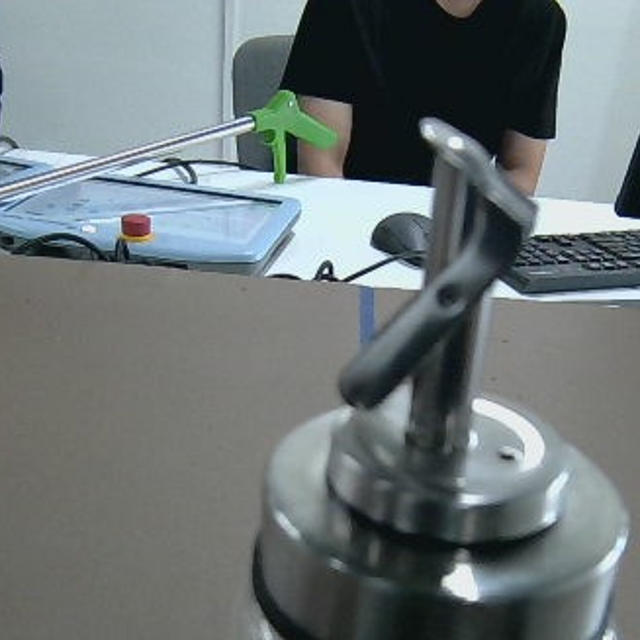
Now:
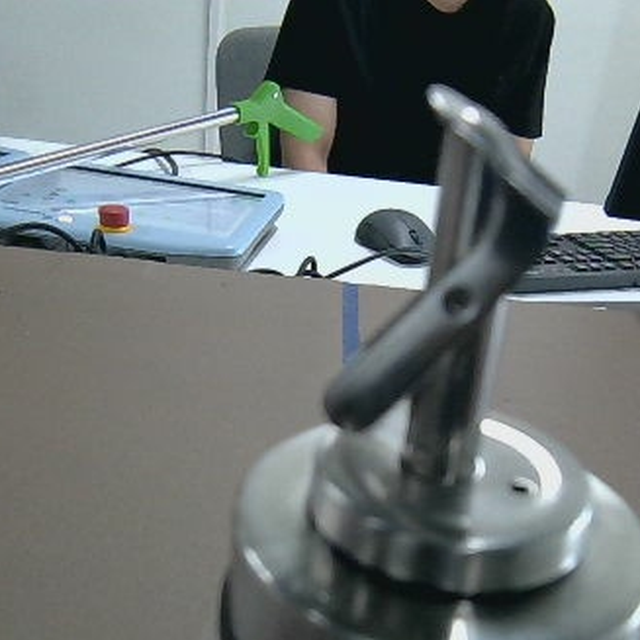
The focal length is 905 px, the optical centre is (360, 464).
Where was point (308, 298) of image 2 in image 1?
[326, 301]
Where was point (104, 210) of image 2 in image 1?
[126, 219]
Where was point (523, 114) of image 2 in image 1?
[537, 115]
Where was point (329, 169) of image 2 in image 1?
[345, 174]
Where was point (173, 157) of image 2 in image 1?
[192, 166]
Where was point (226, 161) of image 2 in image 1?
[243, 169]
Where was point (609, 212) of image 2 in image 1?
[620, 212]
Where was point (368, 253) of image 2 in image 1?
[384, 256]
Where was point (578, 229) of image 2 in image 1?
[591, 229]
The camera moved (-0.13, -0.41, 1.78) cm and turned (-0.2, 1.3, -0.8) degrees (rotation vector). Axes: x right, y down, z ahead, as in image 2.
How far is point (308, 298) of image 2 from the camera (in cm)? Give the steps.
In image 1: (326, 301)
Lens distortion: small
With the camera's turn undone = (326, 301) rotated by (0.2, -1.3, 0.8) degrees = (308, 297)
Parallax in y = 297 - 298 = -1 px, too small to triangulate
Depth: about 59.8 cm
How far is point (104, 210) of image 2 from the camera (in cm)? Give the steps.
In image 1: (126, 219)
Lens distortion: small
With the camera's turn undone = (126, 219) rotated by (0.2, -1.3, 0.8) degrees = (107, 211)
Parallax in x = 107 - 104 = 3 px, too small to triangulate
Depth: about 86.0 cm
